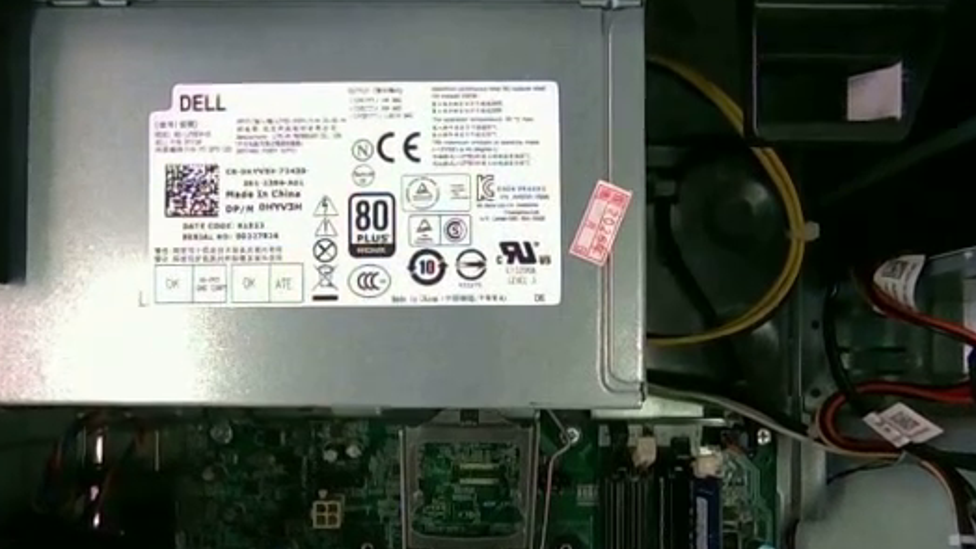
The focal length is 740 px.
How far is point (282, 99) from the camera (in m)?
0.14
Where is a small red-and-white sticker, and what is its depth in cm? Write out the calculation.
Pixel: (598, 224)
Edges: (586, 261), (617, 186)
Size in pixels = √((617 - 586)² + (261 - 186)²) = 81 px
Actual size ≈ 1.6 cm
Distance from the camera = focal length · actual size / size in pixels = 740 · 1.6 / 81 = 14.6 cm
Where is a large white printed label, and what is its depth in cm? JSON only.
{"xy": [364, 192], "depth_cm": 13.9}
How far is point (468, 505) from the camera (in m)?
0.28
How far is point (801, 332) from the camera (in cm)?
28.5
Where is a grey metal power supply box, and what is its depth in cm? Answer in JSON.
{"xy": [328, 330], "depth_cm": 13.8}
